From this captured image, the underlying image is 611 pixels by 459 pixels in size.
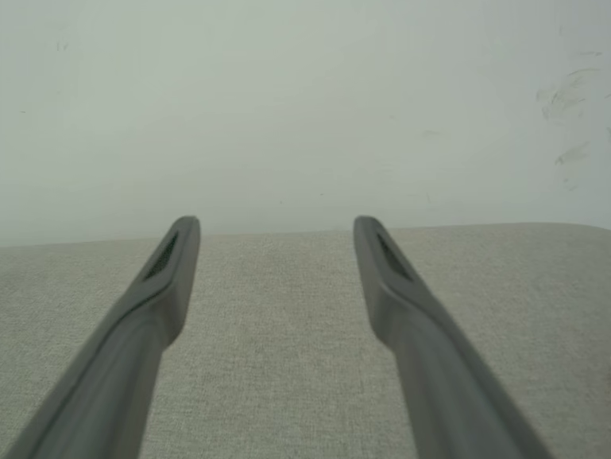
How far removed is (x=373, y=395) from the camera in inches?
10.16

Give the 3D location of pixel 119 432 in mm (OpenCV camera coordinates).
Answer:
(-30, 32, 61)

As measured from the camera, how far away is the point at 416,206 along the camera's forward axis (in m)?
0.640

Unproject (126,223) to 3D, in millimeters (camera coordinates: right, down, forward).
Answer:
(-322, -11, 676)

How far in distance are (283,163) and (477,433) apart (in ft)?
1.884

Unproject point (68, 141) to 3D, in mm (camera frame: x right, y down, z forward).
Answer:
(-399, -148, 615)

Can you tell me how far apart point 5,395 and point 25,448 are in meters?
0.292

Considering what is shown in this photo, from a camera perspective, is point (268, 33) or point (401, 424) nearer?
point (401, 424)

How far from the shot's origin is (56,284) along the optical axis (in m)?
0.398

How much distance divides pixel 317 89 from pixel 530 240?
33.7cm

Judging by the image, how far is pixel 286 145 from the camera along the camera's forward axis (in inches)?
23.74

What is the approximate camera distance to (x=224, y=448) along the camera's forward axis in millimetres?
230

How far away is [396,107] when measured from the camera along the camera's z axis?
574 mm

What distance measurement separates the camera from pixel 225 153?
612 millimetres

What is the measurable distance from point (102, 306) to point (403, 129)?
46.6 centimetres

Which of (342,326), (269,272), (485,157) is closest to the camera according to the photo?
(342,326)

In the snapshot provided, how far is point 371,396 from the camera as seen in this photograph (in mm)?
257

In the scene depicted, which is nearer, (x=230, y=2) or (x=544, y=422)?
(x=544, y=422)

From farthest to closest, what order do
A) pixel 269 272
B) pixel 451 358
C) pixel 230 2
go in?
pixel 230 2, pixel 269 272, pixel 451 358

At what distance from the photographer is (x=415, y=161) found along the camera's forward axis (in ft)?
1.997

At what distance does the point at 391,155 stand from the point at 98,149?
1.567 ft

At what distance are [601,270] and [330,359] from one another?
271 mm

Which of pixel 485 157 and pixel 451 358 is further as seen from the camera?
pixel 485 157
